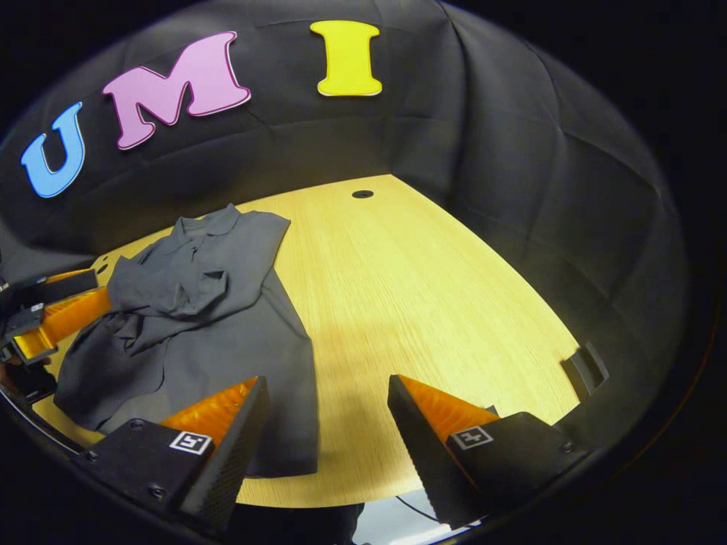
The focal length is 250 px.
Question: What's farther from the viewpoint: the point at (322, 451) or the point at (387, 309)?
1) the point at (387, 309)
2) the point at (322, 451)
Answer: 1

Question: Is the distance from the camera to the sleeve at (189, 291) greater than the distance to the point at (426, 392)?
1) Yes
2) No
Answer: 1

Question: Does the point at (276, 241) lie beyond 100 centimetres of the camera?
1) No
2) Yes
Answer: 1

Question: How far does the sleeve at (189, 291) sit from the point at (276, 241)?
1) 32.9 centimetres
2) 18.5 centimetres
3) 104.2 centimetres
4) 58.5 centimetres
Answer: 2

